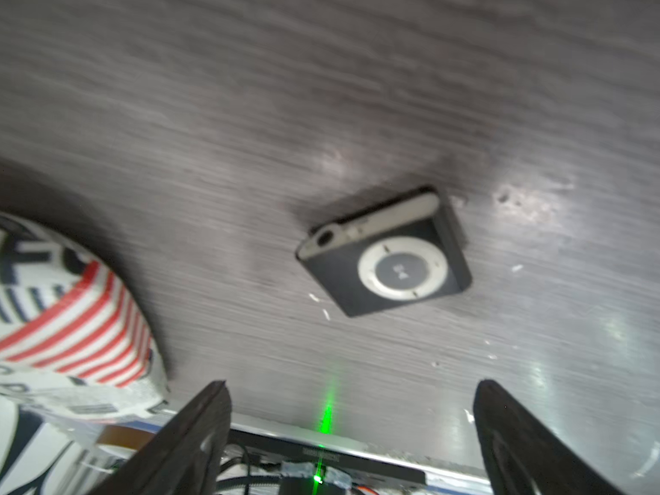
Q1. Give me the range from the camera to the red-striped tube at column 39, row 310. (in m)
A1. roughly 0.093 m

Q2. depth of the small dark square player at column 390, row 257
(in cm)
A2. roughly 6.9 cm

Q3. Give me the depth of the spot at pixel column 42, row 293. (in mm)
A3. roughly 91 mm

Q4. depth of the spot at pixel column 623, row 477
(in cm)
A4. roughly 19.7 cm

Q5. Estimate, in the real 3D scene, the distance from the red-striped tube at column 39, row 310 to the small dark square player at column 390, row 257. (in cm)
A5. roughly 10.7 cm

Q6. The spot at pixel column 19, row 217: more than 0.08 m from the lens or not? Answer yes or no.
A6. yes

